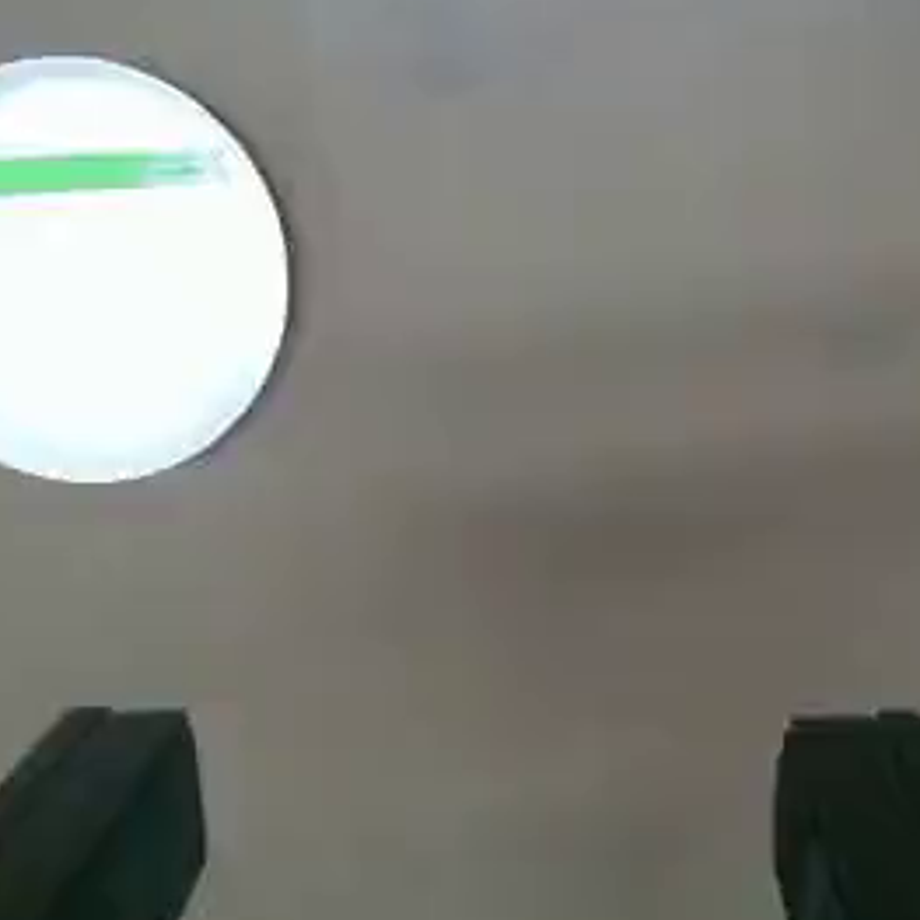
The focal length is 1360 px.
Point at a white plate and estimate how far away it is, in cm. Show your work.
Pixel: (75, 334)
Opposite edges: (78, 57), (78, 480)
Span in pixels = 480 − 57 = 423 px
Physical span ≈ 18.4 cm
Depth = focal length × physical span / span in pixels = 1360 × 18.4 / 423 = 59.2 cm
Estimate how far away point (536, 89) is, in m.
0.58
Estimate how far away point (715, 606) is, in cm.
61.1
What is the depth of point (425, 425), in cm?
60.1
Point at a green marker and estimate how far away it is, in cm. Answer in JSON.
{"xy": [68, 176], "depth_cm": 58.3}
